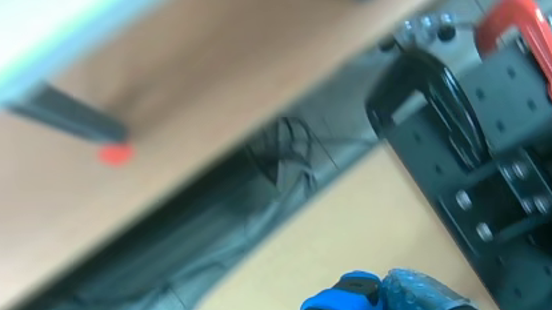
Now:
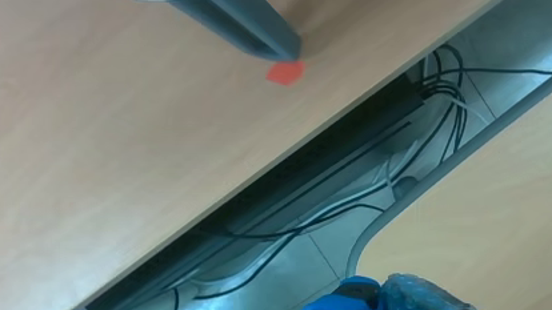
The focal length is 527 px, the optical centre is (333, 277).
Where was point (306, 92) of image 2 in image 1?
[136, 171]
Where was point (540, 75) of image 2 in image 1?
hidden
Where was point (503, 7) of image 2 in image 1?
[345, 82]
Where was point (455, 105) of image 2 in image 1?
[303, 169]
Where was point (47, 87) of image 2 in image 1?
out of view
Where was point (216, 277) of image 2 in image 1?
out of view
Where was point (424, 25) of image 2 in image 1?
[239, 116]
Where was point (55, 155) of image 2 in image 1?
out of view
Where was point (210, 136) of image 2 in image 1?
[43, 211]
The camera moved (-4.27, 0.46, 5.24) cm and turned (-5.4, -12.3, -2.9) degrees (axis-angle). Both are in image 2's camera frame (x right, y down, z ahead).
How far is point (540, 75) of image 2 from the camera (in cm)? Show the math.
In image 1: hidden, so can't triangulate
Depth ≈ 102.0 cm
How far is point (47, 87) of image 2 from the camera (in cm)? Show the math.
In image 1: out of view, so can't triangulate
Depth ≈ 43.2 cm
